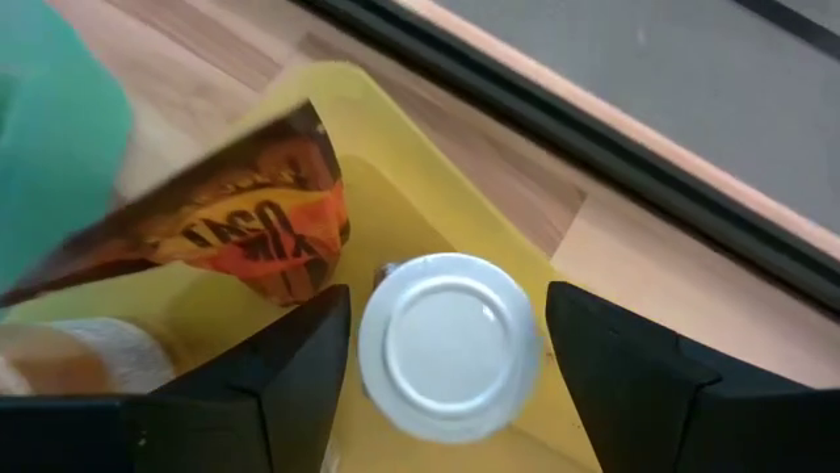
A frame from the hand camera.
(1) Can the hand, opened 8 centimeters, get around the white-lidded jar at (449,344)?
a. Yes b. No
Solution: a. Yes
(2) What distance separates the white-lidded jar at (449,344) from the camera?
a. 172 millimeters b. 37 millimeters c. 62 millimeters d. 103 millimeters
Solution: d. 103 millimeters
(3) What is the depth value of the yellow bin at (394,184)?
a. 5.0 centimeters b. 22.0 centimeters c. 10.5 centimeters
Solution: b. 22.0 centimeters
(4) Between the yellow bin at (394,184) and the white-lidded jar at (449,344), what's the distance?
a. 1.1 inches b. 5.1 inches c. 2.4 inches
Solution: b. 5.1 inches
